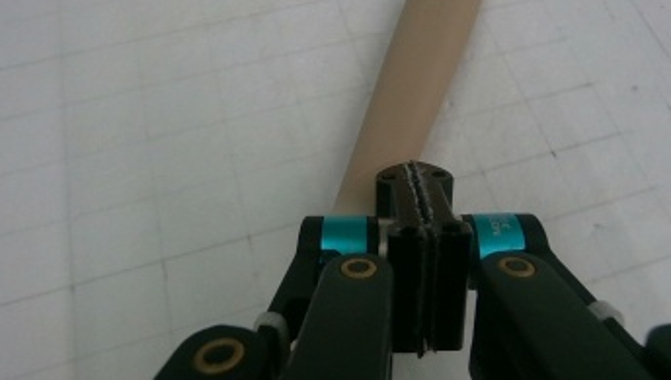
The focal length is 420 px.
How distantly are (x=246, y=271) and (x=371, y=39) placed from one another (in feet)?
0.283

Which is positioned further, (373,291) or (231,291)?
(231,291)

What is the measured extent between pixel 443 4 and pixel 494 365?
0.346ft

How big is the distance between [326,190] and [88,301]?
7.0 cm

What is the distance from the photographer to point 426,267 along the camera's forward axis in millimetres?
73

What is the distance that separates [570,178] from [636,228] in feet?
0.074

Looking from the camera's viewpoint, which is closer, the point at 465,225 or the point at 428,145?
the point at 465,225

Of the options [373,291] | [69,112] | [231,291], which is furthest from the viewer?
[69,112]

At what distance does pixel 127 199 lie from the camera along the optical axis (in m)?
0.126

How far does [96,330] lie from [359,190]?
0.077 meters

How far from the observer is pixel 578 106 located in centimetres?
13.0

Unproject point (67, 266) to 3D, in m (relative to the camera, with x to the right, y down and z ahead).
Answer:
(-0.073, 0.021, 0.120)

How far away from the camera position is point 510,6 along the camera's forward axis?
14.7 cm

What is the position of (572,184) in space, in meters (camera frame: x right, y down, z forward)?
(0.071, -0.002, 0.121)

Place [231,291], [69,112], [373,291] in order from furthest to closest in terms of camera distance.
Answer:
[69,112], [231,291], [373,291]

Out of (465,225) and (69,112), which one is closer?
(465,225)

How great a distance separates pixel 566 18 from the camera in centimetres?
14.4

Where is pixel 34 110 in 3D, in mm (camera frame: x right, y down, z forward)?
(-94, -25, 139)

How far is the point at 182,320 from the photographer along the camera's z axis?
4.45 inches

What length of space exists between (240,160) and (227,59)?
3.8 centimetres

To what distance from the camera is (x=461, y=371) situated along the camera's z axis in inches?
4.09

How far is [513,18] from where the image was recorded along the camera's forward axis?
5.69 inches

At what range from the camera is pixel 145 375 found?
10.9 cm
